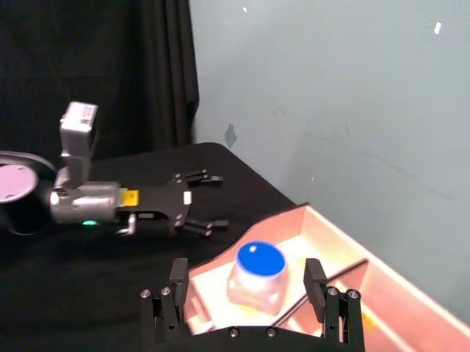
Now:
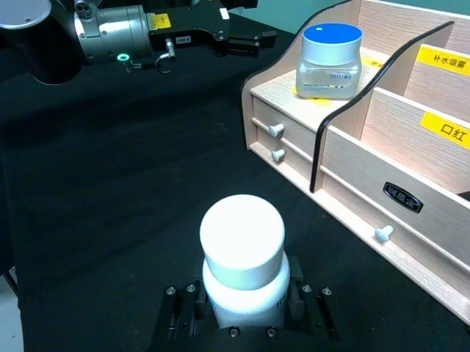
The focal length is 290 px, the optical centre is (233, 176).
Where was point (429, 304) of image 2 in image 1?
out of view
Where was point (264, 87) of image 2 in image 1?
[204, 277]
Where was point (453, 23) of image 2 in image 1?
[367, 261]
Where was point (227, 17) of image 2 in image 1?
[188, 201]
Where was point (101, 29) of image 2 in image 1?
[73, 204]
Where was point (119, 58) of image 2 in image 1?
[85, 223]
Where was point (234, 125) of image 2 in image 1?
hidden
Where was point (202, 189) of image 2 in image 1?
out of view
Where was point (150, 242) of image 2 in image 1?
out of view
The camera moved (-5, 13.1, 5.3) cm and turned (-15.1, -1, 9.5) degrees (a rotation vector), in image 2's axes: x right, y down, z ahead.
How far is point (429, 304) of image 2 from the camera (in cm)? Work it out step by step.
Match in image 1: out of view, so can't triangulate
Estimated depth ≈ 22.3 cm
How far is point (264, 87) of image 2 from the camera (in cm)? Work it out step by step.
Match in image 1: (204, 277)
Lens distortion: small
Without the rotation = (204, 277) rotated by (15.1, 1, -9.5) degrees = (221, 200)
Disparity in y = 200 − 87 = 113 px
Pixels from centre = 200 − 176 = 24 px
Depth = (focal length × move down − pixels from centre × move ahead) ÷ disparity = (290 × 13.1 − 24 × 5.3) ÷ 113 = (3799 − 127.2) ÷ 113 = 3671.8 ÷ 113 = 32.5 cm
